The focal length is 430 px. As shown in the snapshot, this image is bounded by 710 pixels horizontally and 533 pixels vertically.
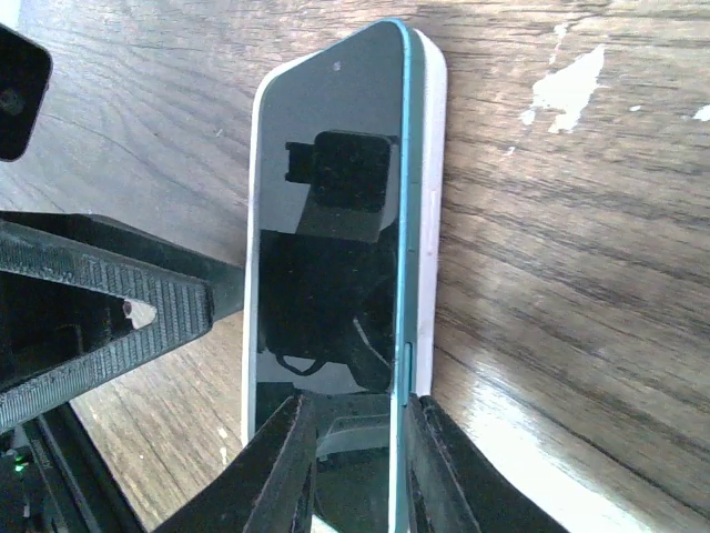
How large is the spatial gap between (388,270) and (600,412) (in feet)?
0.20

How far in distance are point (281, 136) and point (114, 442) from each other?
221mm

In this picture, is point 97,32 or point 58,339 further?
point 97,32

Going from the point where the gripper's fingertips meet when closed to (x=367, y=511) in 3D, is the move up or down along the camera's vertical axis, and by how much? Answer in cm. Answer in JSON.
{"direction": "down", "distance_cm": 3.3}

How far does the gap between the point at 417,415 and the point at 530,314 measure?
0.05m

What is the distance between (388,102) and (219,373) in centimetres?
14.0

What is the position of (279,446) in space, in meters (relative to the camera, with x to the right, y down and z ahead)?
(-0.012, 0.029, 0.070)

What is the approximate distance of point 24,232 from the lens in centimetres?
11.6

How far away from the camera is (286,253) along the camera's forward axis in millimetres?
147

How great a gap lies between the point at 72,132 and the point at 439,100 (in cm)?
29.9

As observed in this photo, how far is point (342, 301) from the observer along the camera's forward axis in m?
0.13

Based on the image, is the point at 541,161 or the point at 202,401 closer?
the point at 541,161

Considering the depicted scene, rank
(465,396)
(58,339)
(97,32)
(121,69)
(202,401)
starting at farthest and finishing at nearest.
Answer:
(97,32), (121,69), (202,401), (58,339), (465,396)

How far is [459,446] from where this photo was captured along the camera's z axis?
69mm

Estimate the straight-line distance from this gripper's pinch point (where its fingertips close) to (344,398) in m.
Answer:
0.03

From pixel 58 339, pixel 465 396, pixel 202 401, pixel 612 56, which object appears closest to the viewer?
pixel 612 56

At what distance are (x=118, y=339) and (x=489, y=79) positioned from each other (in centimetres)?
12.9

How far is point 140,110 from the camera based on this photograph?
0.806ft

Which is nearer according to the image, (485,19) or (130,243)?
(485,19)

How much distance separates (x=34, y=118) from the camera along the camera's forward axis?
0.16 meters

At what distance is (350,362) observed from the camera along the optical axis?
12.5 cm

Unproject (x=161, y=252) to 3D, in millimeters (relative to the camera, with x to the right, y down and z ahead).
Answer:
(-75, -5, 169)

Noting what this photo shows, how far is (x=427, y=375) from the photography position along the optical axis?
0.12 metres

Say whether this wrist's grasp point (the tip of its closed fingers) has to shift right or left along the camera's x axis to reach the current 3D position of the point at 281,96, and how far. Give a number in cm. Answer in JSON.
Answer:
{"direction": "left", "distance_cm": 2.6}

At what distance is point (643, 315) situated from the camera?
0.10 meters

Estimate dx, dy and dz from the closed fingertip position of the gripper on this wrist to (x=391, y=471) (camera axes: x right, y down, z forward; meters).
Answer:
(0.009, 0.020, 0.019)

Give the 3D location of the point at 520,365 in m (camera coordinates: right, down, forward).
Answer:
(0.044, 0.026, 0.113)
